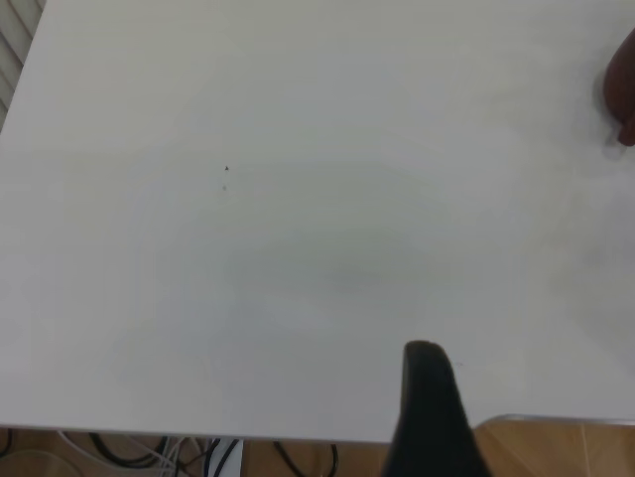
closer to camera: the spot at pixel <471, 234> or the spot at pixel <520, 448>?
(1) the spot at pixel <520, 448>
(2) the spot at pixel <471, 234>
2
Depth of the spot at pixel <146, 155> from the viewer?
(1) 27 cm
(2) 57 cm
2
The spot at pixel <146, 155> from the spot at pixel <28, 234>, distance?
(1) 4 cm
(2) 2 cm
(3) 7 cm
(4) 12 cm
4
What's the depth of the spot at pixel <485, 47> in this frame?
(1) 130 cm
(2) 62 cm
2
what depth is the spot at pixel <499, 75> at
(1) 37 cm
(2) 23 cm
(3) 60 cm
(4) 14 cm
3
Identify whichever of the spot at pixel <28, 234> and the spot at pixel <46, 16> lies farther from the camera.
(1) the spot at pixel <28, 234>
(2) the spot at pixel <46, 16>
2
